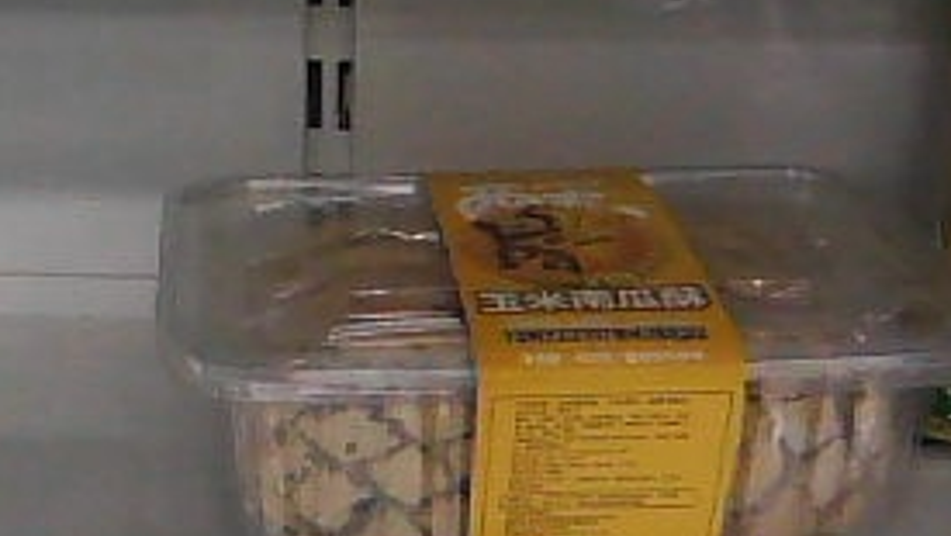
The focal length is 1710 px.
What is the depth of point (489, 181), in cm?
57.1
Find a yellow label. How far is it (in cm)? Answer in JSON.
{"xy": [603, 340], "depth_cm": 46.3}
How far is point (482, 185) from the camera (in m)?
0.568
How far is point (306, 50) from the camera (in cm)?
64.8
